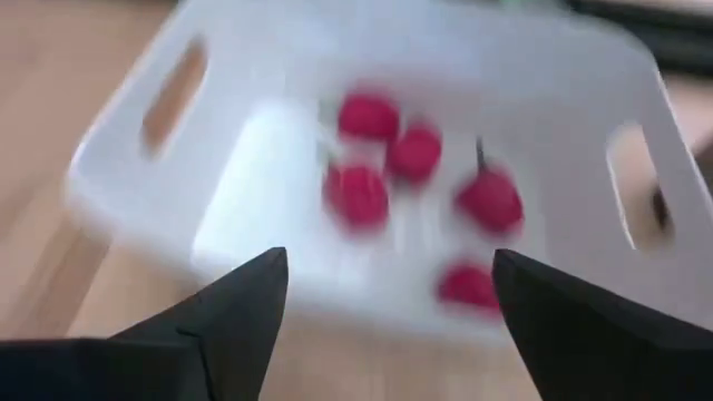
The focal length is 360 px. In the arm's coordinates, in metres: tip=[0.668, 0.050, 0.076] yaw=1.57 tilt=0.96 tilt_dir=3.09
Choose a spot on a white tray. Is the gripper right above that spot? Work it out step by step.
White tray: pixel (530, 81)
Going straight down, the gripper lands at: (371, 324)
Error right in the picture ≈ 0.082 m
Error up in the picture ≈ 0.116 m
Picture right, in the arm's axes = (cos(yaw), sin(yaw)) = (cos(1.57), sin(1.57)) = (0.001, 1.000)
Picture up, in the arm's axes = (-sin(yaw), cos(yaw)) = (-1.000, 0.001)
Move = error right · picture right + error up · picture up = 0.082 · (0.001, 1.000) + 0.116 · (-1.000, 0.001) = (-0.116, 0.082) m
Goal = tip + move = (0.668, 0.050) + (-0.116, 0.082) = (0.552, 0.132) m
Length of the move = √((-0.116)² + 0.082²) = 0.142 m
Lined up (within 0.02 m)? 0.142 ≥ 0.02, so no
